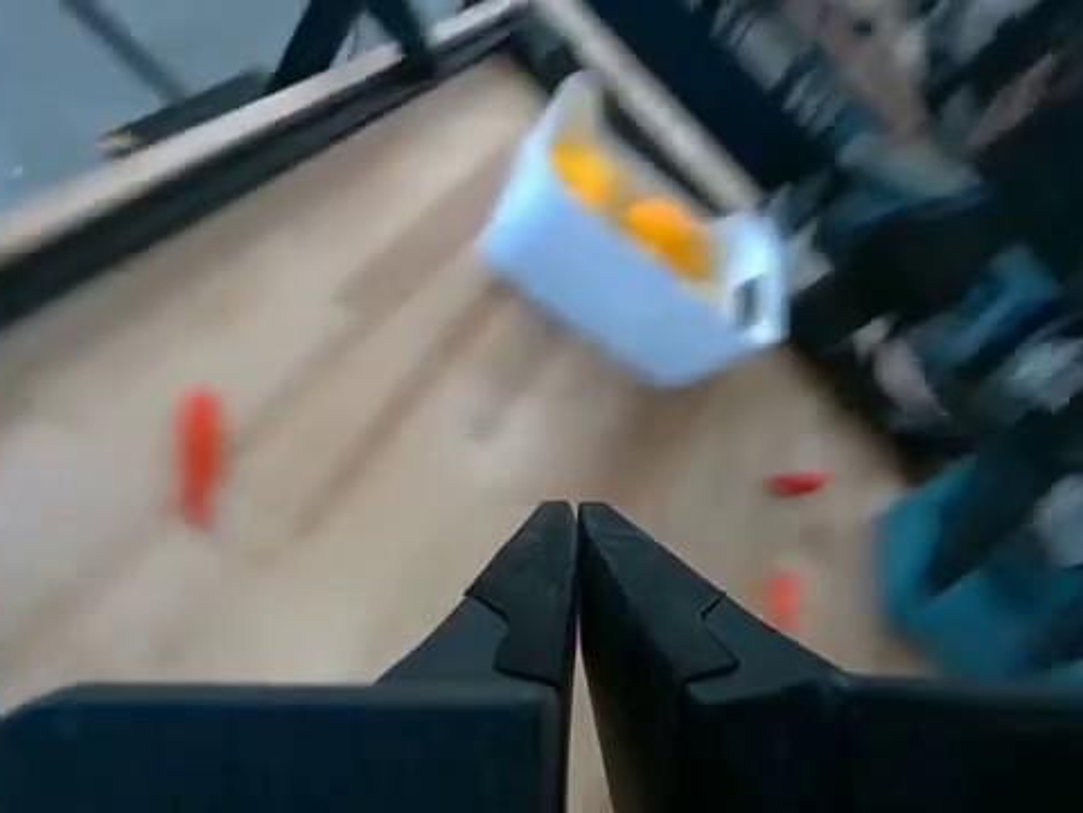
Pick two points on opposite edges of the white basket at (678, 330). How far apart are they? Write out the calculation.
True size: about 19.4 cm
Edge pixels: (517, 154), (760, 349)
Apparent size = sqrt((760 - 517)^2 + (349 - 154)^2) = 312 px
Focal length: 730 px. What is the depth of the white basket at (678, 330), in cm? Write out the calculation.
Distance = focal length * true size / apparent size = 730 * 19.4 / 312 = 45.4 cm
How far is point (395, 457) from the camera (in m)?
0.361
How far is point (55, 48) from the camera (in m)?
1.369
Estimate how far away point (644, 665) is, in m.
0.069
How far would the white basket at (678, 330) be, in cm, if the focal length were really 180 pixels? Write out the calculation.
Distance = focal length * true size / apparent size = 180 * 19.4 / 312 = 11.2 cm
